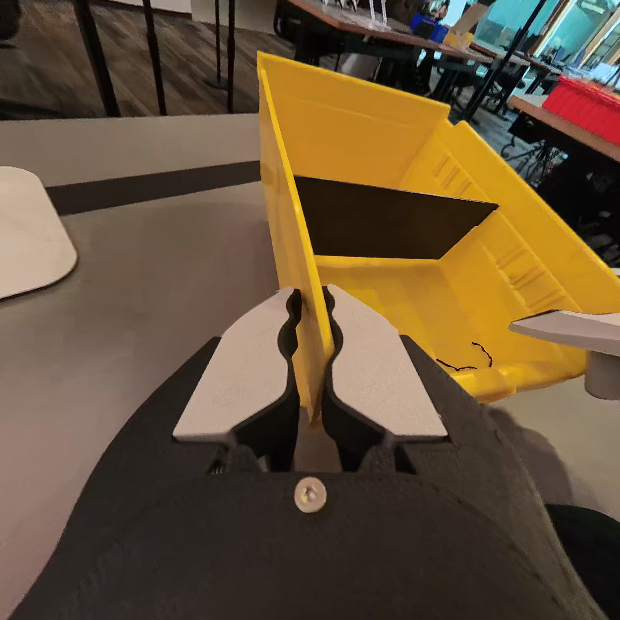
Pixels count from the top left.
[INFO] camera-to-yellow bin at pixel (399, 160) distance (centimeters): 31
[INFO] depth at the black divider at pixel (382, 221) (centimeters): 22
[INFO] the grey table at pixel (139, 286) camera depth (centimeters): 22
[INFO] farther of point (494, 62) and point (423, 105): point (494, 62)
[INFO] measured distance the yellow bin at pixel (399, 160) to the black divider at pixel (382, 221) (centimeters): 14
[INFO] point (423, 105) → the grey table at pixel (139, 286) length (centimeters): 33
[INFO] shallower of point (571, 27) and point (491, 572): point (491, 572)
